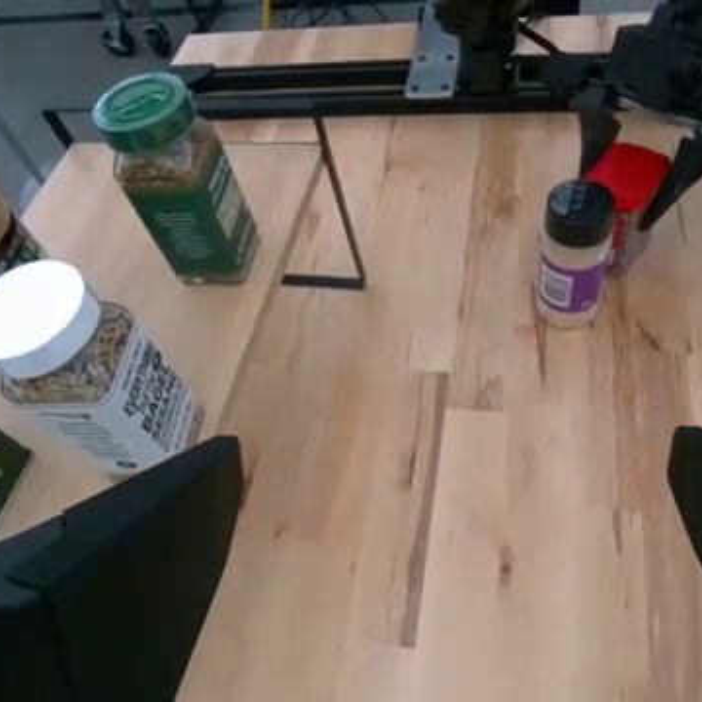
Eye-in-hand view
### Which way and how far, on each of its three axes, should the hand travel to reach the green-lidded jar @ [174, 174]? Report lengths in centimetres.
left by 11.7, then up by 3.5, then forward by 21.1

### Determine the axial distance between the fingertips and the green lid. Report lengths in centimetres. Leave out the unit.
20.7

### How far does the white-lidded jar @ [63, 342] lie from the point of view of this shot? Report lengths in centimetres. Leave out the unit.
21.7

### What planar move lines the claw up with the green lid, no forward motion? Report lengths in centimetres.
left by 12.5, then up by 6.4

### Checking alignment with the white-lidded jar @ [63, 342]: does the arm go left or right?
left

